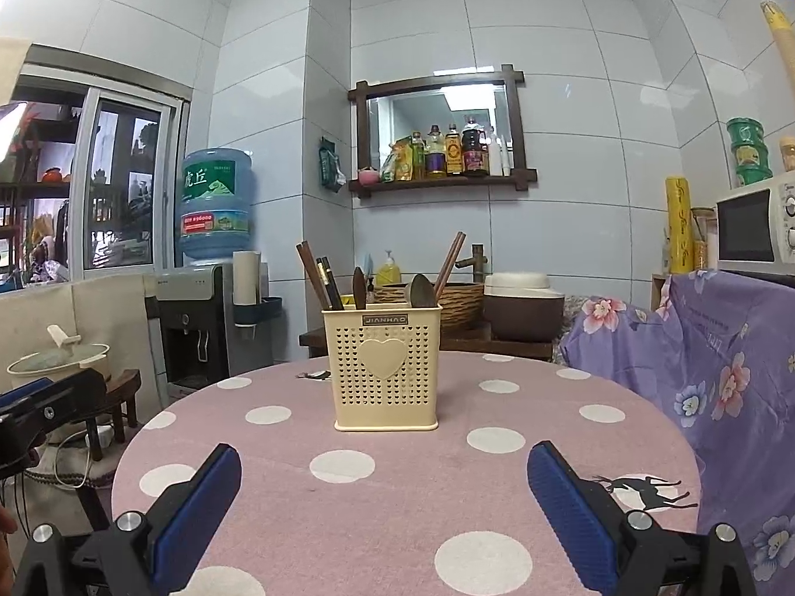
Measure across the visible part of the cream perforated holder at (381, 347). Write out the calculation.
True size: about 13.0 cm
Edges: (330, 367), (437, 367)
Size in the image = 437 - 330 = 107 px
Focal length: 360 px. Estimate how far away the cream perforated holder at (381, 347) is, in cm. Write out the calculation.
Depth = focal length * true size / size in the image = 360 * 13.0 / 107 = 43.7 cm
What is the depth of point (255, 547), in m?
0.236
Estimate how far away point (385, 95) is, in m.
1.331
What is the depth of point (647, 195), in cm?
107.0
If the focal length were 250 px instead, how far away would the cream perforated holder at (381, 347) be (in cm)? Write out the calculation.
Depth = focal length * true size / size in the image = 250 * 13.0 / 107 = 30.4 cm
